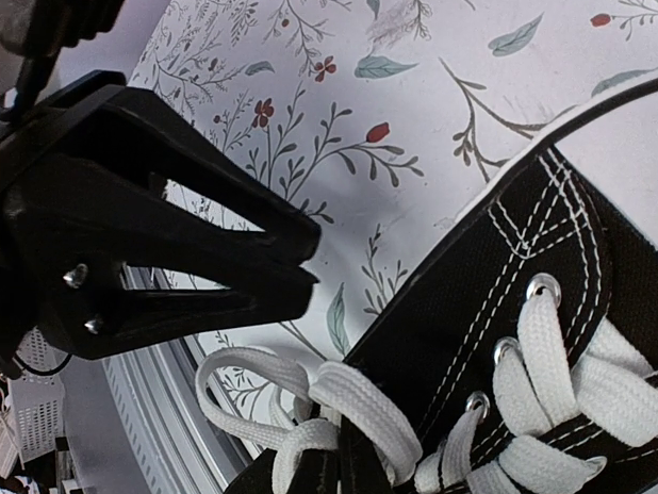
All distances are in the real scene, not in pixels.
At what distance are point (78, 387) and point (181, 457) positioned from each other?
33.8cm

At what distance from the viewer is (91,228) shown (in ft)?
0.223

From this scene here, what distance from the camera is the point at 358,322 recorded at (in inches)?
5.40

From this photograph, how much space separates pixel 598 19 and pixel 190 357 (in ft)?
0.886

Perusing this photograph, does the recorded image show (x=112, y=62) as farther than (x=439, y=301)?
Yes

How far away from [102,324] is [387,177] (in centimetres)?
11.3

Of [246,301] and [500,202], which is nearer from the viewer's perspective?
[500,202]

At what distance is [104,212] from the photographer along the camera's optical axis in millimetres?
70

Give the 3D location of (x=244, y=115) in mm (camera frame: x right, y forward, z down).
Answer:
(-51, 205, -79)

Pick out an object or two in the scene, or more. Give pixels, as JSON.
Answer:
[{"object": "lace", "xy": [360, 409]}]

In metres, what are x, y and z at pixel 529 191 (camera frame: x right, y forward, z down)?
(0.045, 0.072, -0.012)

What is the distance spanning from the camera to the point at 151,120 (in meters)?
0.093

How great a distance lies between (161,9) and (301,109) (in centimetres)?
43.3

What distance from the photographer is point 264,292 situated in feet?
0.318

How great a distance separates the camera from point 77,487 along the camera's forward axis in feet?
1.469

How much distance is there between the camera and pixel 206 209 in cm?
21.8

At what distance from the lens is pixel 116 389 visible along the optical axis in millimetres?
296

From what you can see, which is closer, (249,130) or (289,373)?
(289,373)
